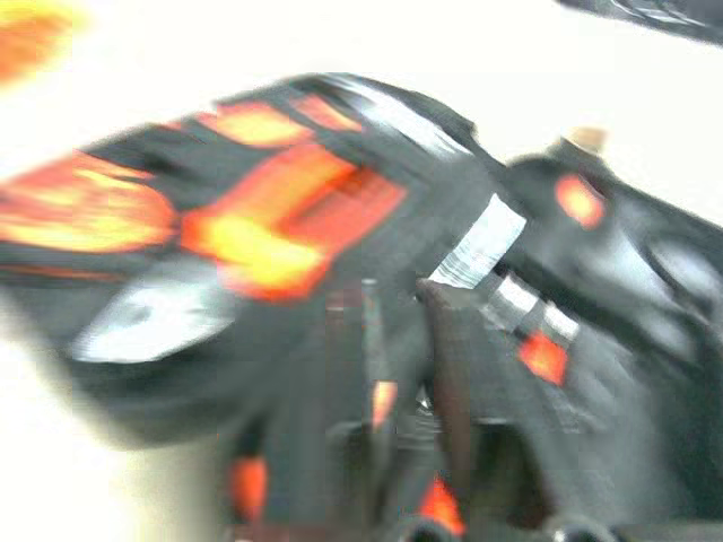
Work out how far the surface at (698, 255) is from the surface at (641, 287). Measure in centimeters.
5.2
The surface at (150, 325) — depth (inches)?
5.5
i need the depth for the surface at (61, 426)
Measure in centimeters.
13.9
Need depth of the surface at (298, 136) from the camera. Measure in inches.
9.0
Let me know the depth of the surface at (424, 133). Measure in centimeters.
26.0
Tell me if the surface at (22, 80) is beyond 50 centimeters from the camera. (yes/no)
no
